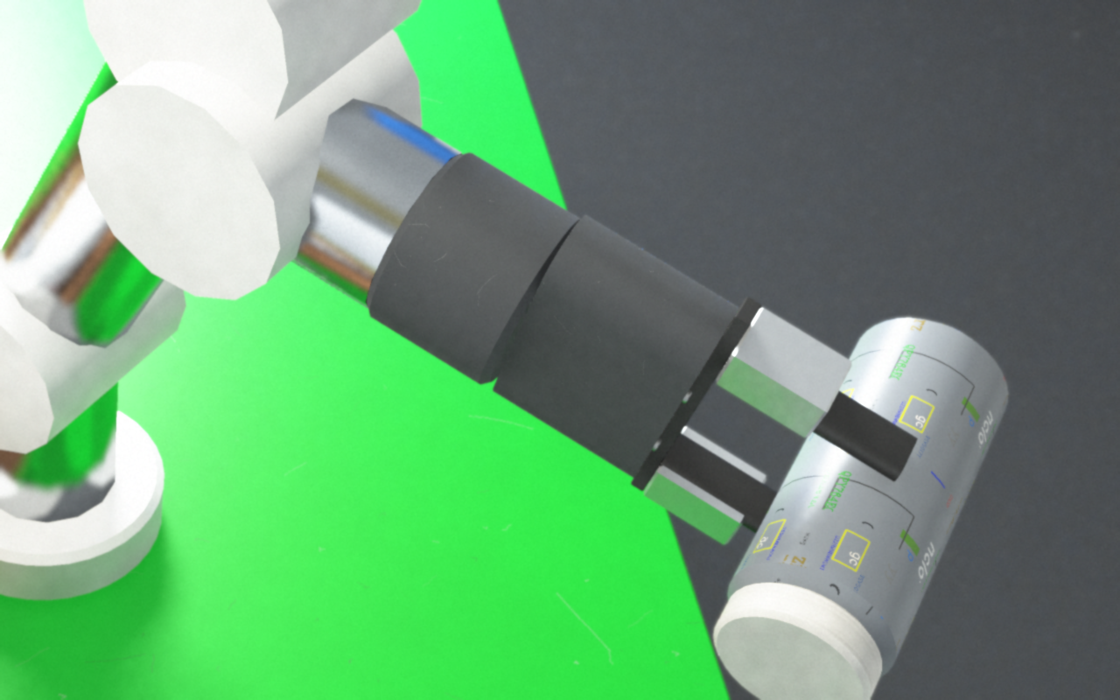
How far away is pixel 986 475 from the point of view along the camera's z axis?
2.076 metres

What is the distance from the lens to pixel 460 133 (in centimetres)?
121.2

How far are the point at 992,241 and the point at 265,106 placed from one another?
1.941 m

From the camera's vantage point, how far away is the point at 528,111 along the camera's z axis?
1.246 m

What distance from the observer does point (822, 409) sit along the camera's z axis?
1.939 feet

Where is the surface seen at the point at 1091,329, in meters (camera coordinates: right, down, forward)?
(0.700, -0.027, 2.314)

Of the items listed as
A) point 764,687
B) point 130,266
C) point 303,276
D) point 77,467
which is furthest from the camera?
point 303,276

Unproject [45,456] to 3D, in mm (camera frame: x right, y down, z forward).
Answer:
(-244, 50, 831)

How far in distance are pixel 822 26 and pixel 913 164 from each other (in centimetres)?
33.7

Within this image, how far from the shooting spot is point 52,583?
861 millimetres

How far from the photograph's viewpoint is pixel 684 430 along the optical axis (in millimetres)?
672

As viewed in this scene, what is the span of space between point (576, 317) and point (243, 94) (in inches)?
5.40

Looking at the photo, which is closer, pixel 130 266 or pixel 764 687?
pixel 764 687

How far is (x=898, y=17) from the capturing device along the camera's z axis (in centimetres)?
279.1

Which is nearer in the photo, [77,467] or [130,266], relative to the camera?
[130,266]

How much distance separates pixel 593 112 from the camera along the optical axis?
2.448 metres

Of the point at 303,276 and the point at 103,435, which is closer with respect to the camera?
the point at 103,435

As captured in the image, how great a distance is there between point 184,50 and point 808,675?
0.300m

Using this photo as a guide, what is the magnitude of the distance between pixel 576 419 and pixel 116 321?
0.770 feet

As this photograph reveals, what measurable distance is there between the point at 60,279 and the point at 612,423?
0.254 meters

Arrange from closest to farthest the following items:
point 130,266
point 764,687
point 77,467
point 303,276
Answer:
point 764,687 → point 130,266 → point 77,467 → point 303,276

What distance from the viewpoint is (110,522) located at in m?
0.872

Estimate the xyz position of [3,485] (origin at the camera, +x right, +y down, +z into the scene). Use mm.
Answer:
(-270, 65, 851)
